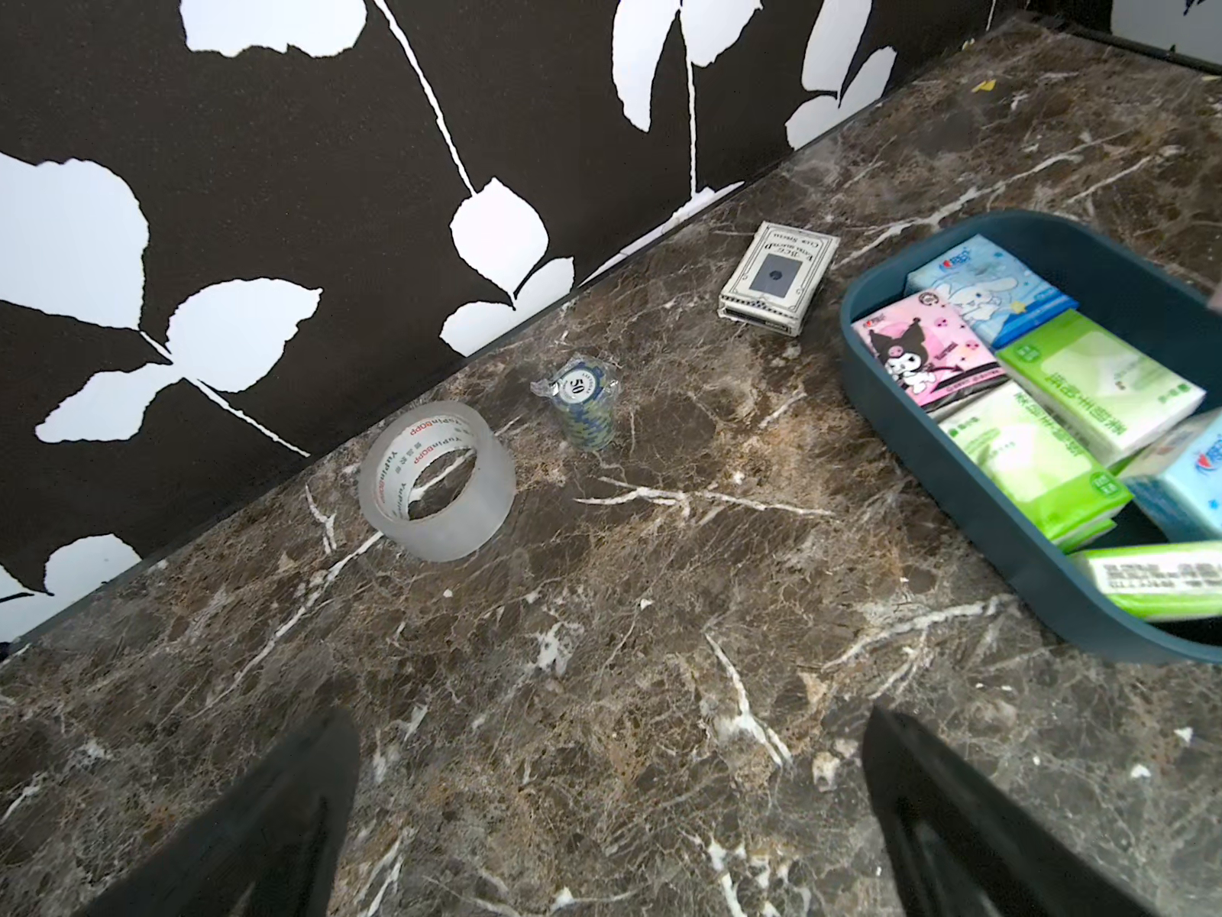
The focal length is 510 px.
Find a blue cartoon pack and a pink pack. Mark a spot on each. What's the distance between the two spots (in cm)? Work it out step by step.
Blue cartoon pack: pixel (1007, 300), depth ≈ 30.2 cm
Pink pack: pixel (935, 358), depth ≈ 29.5 cm
Difference across the image ≈ 5.7 cm
Depth difference = 30.2 − 29.5 = 0.7 cm
Straight-line distance = √(difference across the image² + depth difference²) = √(5.7² + 0.7²) = 5.7 cm
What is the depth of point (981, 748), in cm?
25.2
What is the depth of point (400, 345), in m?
0.45
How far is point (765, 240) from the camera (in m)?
0.43
